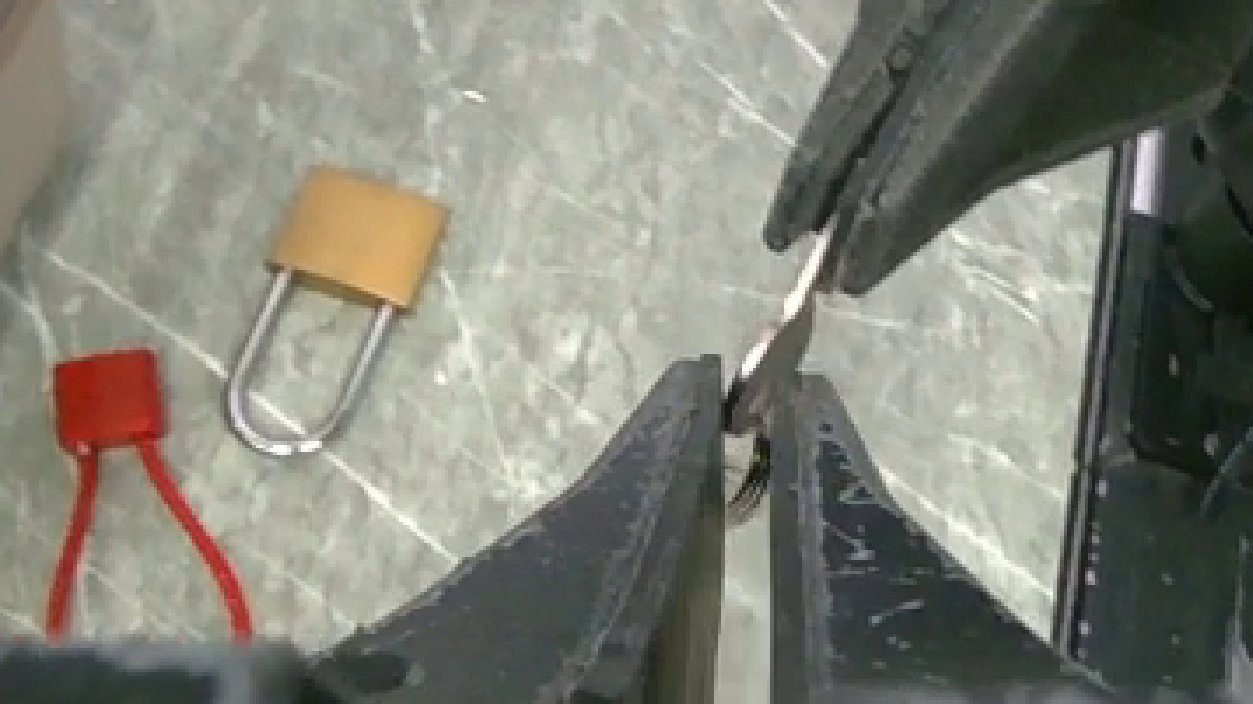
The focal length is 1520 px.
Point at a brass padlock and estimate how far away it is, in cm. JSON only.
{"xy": [355, 246], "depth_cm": 58.0}
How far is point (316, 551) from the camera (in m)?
0.54
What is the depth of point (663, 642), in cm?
8.0
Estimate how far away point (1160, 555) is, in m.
0.60
